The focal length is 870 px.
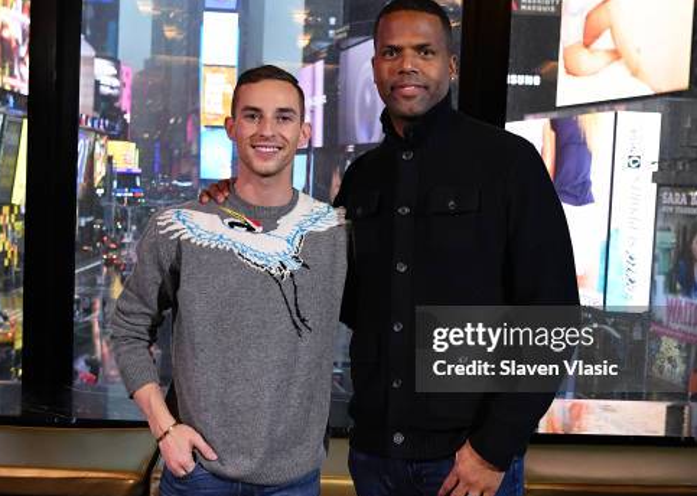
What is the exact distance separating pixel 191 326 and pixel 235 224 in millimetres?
194

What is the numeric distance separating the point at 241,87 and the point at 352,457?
0.69 metres

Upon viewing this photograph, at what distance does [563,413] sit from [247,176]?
5.51 ft

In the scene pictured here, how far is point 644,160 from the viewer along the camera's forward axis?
274 centimetres

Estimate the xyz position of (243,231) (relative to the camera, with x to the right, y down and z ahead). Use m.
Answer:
(-0.18, -0.03, 1.51)

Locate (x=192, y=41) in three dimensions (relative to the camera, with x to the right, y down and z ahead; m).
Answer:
(-0.50, -0.66, 2.77)

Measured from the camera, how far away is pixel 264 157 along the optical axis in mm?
1488

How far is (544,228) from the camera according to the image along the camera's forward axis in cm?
143

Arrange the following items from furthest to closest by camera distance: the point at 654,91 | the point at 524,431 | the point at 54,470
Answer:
the point at 654,91, the point at 54,470, the point at 524,431

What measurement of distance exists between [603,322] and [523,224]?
4.93 feet

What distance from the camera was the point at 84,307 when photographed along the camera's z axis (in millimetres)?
2825

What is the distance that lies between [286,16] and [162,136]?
548 millimetres

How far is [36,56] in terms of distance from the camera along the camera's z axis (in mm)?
2695

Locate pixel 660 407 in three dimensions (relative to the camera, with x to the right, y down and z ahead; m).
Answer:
(1.01, 0.52, 2.85)

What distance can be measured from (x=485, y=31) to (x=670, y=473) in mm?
1408

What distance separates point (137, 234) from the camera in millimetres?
2817

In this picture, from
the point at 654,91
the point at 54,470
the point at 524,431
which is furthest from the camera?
the point at 654,91

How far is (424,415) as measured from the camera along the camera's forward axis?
148 cm

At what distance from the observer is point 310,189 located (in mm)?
2783

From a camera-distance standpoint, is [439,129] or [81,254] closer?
[439,129]

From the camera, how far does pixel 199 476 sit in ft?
4.75

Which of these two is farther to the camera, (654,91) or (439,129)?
(654,91)

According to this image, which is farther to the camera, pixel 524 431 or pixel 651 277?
pixel 651 277
